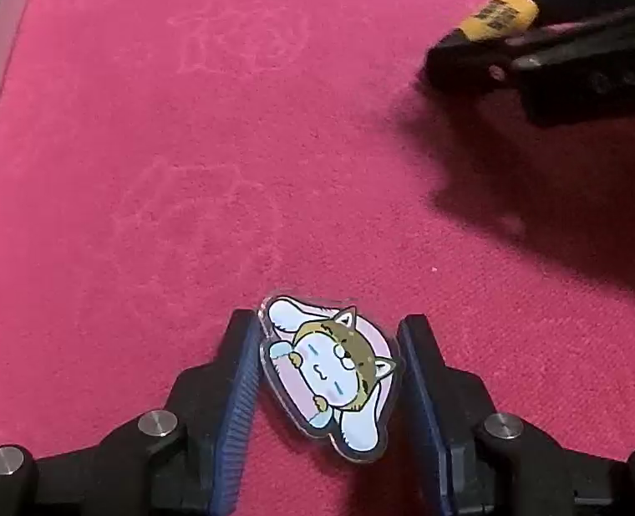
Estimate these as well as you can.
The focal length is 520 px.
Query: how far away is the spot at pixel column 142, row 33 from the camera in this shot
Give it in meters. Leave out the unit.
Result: 0.207
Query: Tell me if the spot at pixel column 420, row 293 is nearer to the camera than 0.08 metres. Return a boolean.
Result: False
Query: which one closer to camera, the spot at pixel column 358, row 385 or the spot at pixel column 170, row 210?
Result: spot at pixel column 358, row 385
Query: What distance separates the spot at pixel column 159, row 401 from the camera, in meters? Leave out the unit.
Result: 0.122
